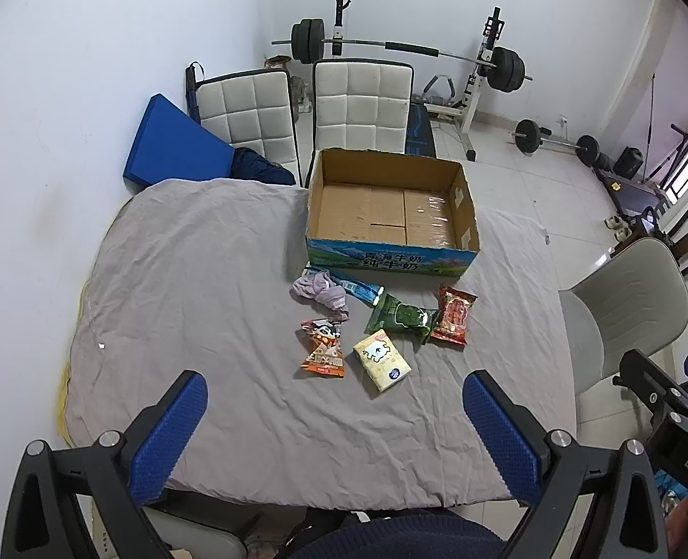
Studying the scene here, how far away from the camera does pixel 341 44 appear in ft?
5.524

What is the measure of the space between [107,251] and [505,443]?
0.830 m

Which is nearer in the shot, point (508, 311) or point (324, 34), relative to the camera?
point (508, 311)

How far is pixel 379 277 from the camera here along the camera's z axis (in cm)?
63.3

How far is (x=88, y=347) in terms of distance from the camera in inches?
19.33

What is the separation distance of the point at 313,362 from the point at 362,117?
1059 millimetres

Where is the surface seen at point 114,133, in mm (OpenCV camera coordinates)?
(-617, -394, 587)

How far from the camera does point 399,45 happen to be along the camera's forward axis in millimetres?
1516

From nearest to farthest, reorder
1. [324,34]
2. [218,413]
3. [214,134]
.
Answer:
[218,413] → [214,134] → [324,34]

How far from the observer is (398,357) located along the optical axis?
0.517 metres

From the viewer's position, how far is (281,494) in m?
0.424

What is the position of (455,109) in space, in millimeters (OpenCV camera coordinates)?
(881, -1325, 2032)

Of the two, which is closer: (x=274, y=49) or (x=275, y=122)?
(x=275, y=122)

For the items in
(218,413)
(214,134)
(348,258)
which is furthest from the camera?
(214,134)

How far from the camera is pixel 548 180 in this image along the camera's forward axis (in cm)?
195.2

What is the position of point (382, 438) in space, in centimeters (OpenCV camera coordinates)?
(6.9, 27.5, 48.2)

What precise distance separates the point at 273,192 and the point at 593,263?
2.091 m

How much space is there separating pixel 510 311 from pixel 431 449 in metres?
0.340

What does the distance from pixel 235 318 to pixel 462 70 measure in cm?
232.5

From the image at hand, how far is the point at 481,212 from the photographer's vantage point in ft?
2.402

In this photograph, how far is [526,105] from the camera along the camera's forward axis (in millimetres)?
1973

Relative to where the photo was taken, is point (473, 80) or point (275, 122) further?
point (473, 80)
